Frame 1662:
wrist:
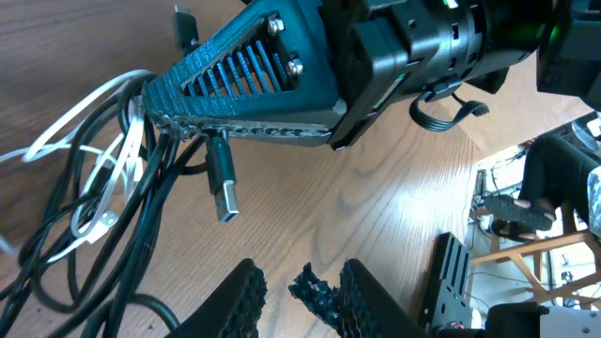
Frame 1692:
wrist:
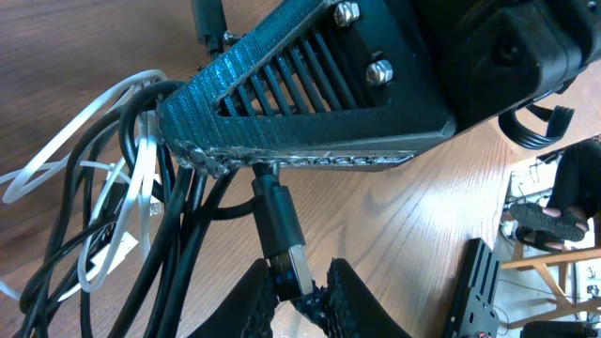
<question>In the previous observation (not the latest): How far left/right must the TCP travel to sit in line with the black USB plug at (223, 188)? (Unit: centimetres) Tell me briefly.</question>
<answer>3.0 centimeters left, more or less.</answer>
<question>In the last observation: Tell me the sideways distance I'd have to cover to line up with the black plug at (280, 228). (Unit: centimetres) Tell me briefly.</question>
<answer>0.5 centimeters left, more or less.</answer>
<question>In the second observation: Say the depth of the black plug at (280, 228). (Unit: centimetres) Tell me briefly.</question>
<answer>About 8.6 centimeters.</answer>
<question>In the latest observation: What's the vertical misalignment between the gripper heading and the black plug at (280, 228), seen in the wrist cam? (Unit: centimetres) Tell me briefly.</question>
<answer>A correction of 2.0 centimeters up.</answer>
